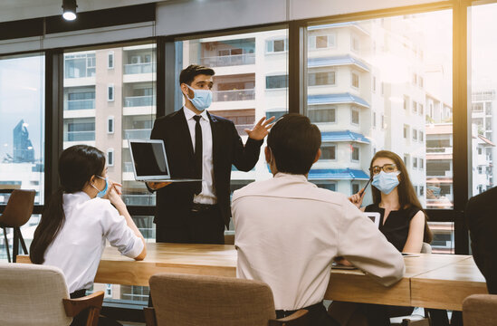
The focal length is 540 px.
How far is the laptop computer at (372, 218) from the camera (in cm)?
233.4
